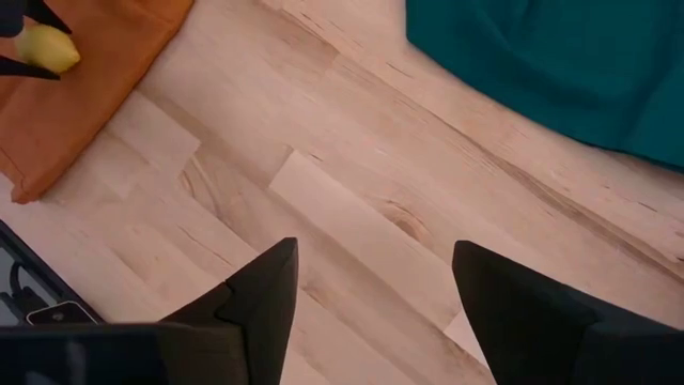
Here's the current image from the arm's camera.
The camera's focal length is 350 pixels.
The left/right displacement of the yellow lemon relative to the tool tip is 28.9 centimeters to the left.
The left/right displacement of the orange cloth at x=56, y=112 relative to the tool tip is 29.9 centimeters to the left.
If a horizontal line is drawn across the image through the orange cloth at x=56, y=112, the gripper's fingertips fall below it.
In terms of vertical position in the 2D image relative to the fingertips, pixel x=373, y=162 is further up.
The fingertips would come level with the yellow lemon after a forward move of 25.8 centimeters.
